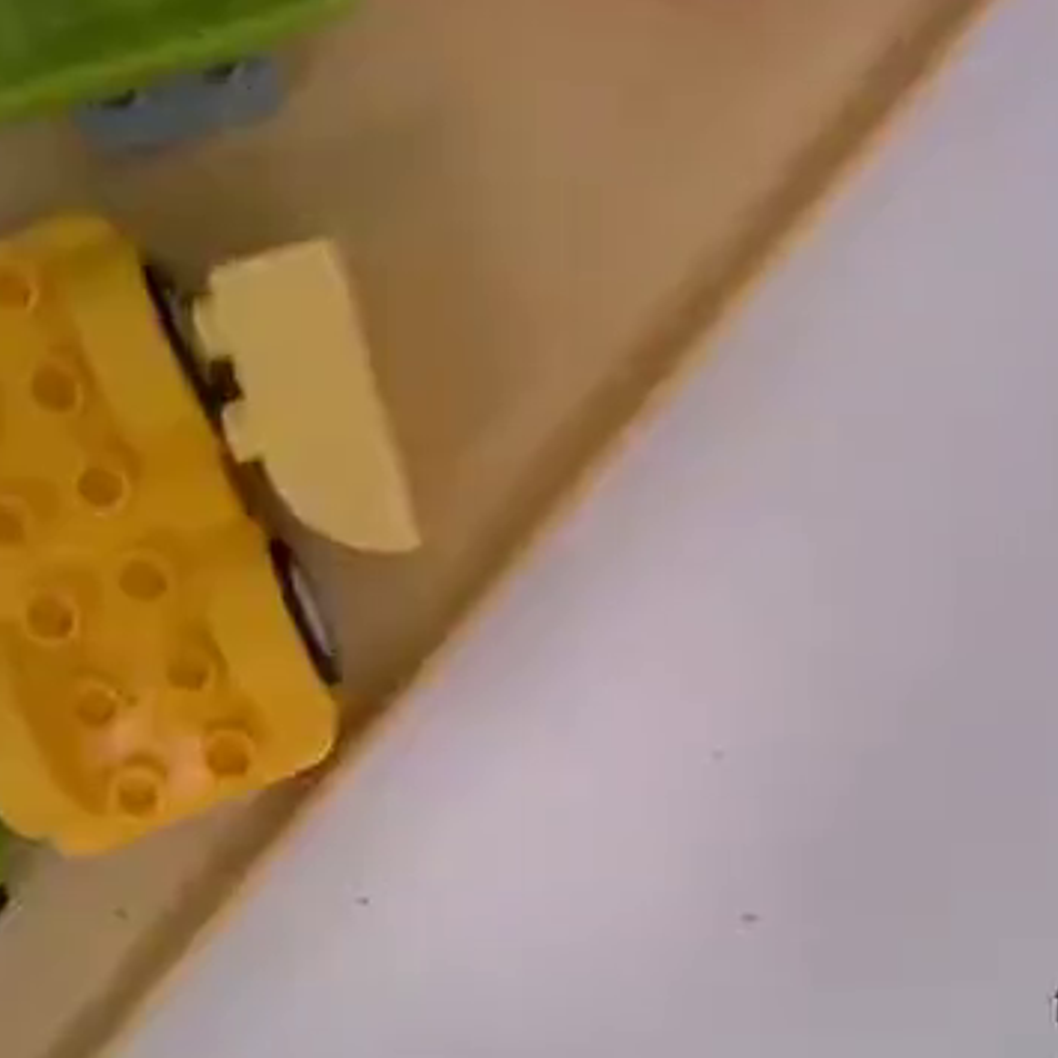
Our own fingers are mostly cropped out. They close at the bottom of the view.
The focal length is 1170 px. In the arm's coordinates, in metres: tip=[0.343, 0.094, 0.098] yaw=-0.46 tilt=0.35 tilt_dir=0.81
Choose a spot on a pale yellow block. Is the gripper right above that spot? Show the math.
Pale yellow block: pixel (308, 397)
Spot straight below the gripper: (432, 714)
Gap right in the image ≈ -0.019 m
Gap up in the image ≈ 0.057 m
Image right, in the arm's axes = (cos(yaw), sin(yaw)) = (cos(-0.46), sin(-0.46)) = (0.896, -0.444)
Image up, in the arm's axes = (-sin(yaw), cos(yaw)) = (0.444, 0.896)
Move = gap right · image right + gap up · image up = -0.019 · (0.896, -0.444) + 0.057 · (0.444, 0.896) = (0.008, 0.060) m
New position = tip + move = (0.343, 0.094) + (0.008, 0.060) = (0.351, 0.154) m
Distance to move = √(0.008² + 0.060²) = 0.061 m
Lined up (within 0.02 m)? 0.061 ≥ 0.02, so no
